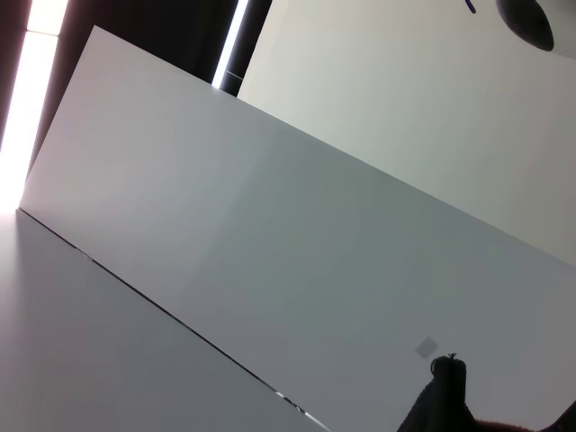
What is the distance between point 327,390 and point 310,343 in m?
0.069

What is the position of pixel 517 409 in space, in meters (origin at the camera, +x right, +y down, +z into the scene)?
(0.294, 0.239, 0.690)

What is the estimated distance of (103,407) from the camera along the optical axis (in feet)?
2.289

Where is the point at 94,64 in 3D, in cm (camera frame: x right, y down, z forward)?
(-32.3, -26.6, 95.2)

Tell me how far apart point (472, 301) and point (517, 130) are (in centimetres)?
114.1

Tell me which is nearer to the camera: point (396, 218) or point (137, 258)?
point (396, 218)

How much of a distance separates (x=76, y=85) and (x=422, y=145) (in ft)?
3.681

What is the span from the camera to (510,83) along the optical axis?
168.0 cm

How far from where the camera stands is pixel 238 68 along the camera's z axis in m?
2.725

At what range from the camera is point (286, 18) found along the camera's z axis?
2.092 meters

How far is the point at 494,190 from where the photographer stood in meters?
1.667

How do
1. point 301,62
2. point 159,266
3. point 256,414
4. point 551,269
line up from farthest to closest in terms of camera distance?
1. point 301,62
2. point 159,266
3. point 256,414
4. point 551,269

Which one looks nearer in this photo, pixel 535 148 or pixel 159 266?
pixel 159 266

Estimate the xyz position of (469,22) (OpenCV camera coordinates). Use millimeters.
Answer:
(573, -599, 1694)

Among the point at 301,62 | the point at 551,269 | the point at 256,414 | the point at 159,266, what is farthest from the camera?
the point at 301,62

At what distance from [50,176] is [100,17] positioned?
1753 millimetres

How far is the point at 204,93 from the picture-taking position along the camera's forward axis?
862mm

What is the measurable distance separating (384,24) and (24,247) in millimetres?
1328

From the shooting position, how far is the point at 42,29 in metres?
2.218

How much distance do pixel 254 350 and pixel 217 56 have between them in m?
2.262

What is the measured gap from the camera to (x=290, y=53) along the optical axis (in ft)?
6.870

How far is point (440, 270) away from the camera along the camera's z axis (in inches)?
28.46

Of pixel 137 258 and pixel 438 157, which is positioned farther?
pixel 438 157
